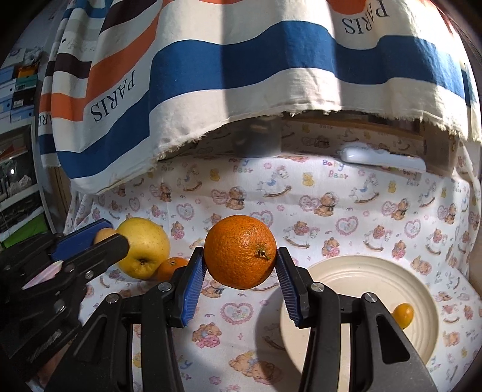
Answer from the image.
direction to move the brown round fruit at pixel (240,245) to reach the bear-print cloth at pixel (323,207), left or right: right
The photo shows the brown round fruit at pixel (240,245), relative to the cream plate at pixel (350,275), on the left.
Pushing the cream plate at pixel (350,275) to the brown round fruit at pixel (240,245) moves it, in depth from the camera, closer
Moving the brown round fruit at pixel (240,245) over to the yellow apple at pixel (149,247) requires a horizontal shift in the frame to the left.
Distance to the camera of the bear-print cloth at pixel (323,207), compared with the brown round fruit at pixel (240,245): farther.
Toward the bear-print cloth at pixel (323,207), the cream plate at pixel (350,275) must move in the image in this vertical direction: up.
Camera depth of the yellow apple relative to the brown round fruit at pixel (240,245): farther.
